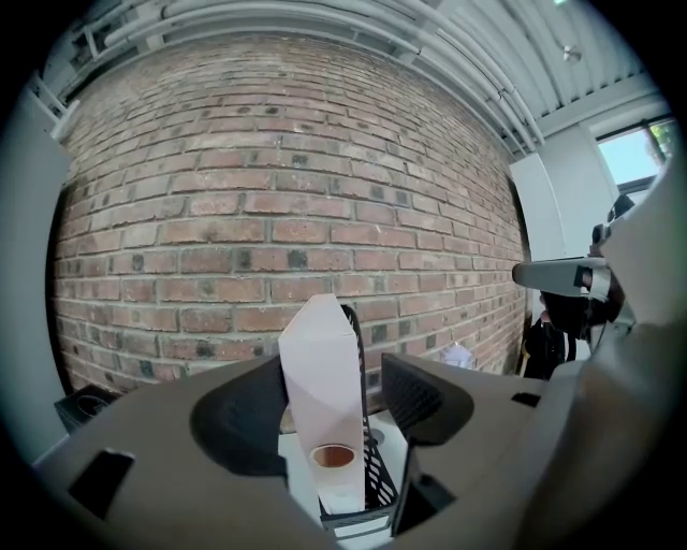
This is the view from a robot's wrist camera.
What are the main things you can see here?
Gripper fingers, white carton, black basket, brick wall, pipes, window
Checking: how far is pixel x=347, y=159 from my camera right now, in cm? A rough figure will do.
37
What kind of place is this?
An indoor room with exposed brick and overhead pipes
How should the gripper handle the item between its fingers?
Grip it by its sides with light pressure so that it doesn't get crushed.
Answer this for the image: the point at x=319, y=375 closer to the camera than pixel x=346, y=269? (Y/N)
Y
